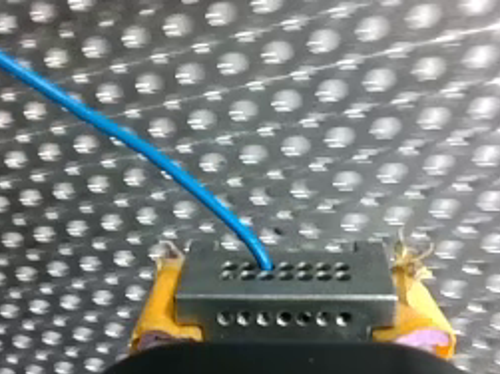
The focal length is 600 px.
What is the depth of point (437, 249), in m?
0.272
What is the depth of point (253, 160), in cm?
27.3
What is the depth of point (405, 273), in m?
0.132
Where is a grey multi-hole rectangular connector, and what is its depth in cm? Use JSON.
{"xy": [321, 299], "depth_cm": 11.6}
